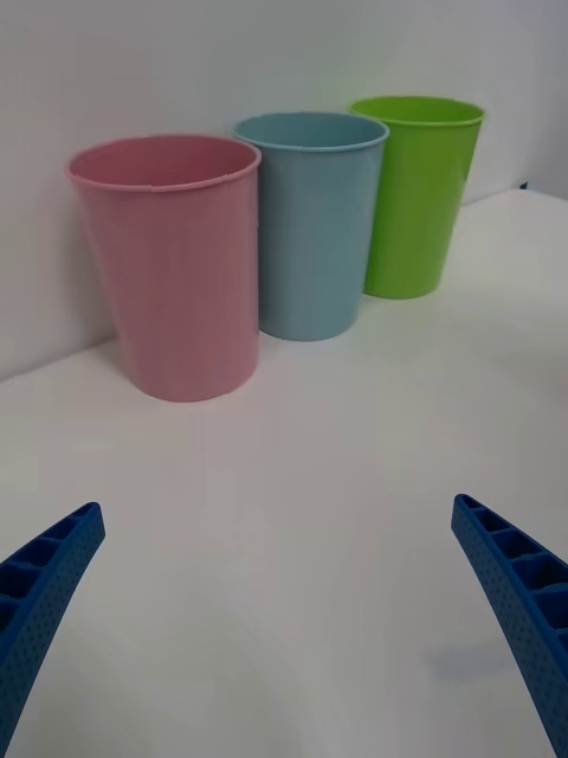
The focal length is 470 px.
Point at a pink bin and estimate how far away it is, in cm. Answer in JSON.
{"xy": [174, 243], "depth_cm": 37.6}
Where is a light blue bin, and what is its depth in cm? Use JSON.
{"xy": [318, 191], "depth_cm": 45.2}
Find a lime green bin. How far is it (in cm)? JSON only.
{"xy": [426, 161], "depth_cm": 52.7}
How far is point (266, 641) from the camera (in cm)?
31.0
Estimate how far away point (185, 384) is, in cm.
47.6
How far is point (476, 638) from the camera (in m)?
0.31
